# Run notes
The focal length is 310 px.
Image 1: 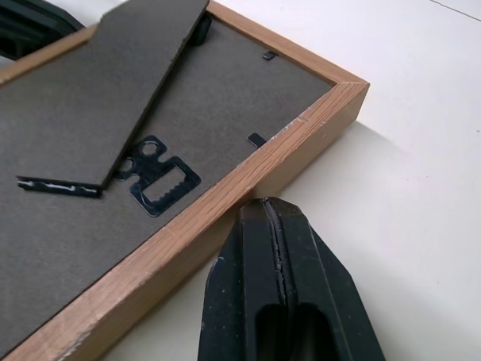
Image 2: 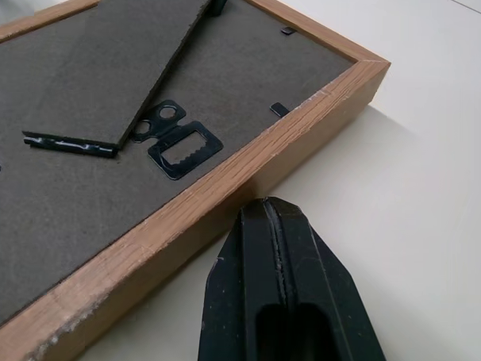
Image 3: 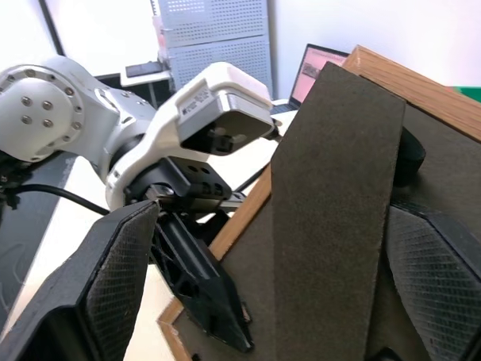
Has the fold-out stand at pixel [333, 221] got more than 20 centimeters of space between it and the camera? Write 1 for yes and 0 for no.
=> 0
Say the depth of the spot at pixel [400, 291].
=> roughly 8.8 centimeters
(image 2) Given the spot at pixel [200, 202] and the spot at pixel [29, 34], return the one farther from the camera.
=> the spot at pixel [29, 34]
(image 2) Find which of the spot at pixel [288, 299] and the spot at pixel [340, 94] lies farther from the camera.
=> the spot at pixel [340, 94]
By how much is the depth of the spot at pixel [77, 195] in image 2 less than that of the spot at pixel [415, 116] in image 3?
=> 2.3 centimeters
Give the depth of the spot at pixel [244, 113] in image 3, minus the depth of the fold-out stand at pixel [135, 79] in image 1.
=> 2.2 centimeters
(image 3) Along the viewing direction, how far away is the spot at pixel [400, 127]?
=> roughly 10.1 centimeters
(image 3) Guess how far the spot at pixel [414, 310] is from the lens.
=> roughly 8.1 centimeters
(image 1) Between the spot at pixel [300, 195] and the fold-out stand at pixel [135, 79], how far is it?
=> roughly 8.4 centimeters
